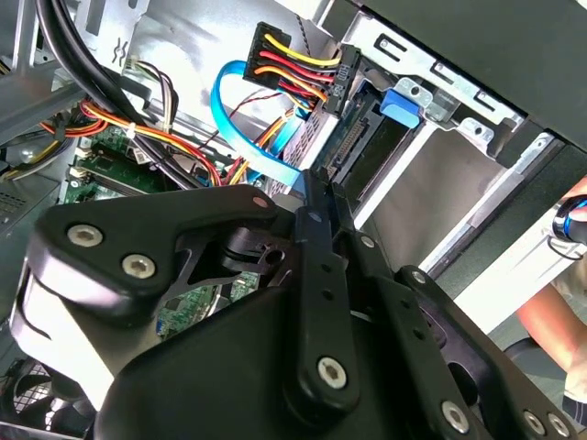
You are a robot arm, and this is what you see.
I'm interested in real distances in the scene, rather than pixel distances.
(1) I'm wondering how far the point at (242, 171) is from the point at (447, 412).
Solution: 0.217m.
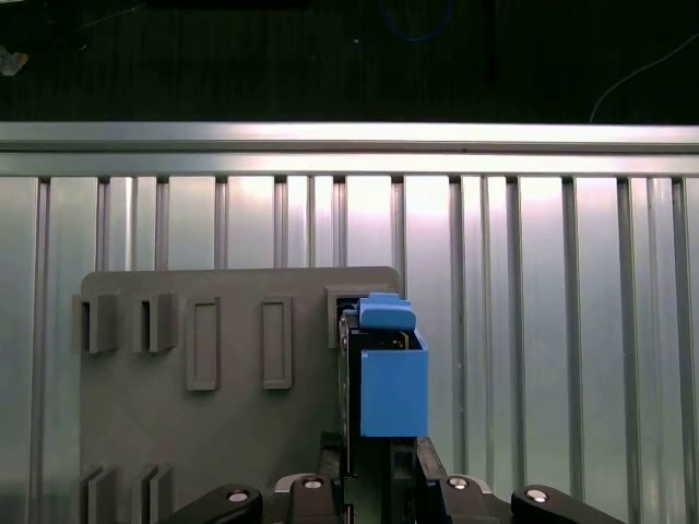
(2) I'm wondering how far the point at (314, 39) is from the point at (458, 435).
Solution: 1.134m.
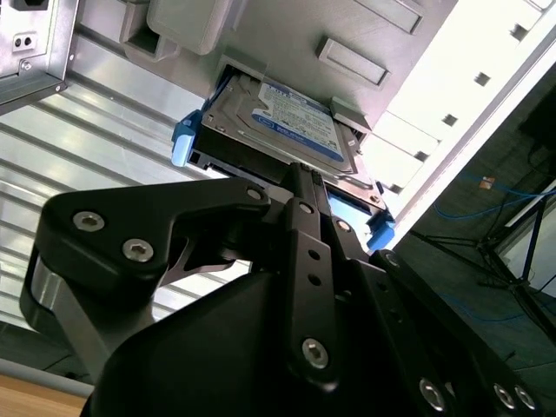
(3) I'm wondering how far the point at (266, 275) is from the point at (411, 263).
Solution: 1.486m.
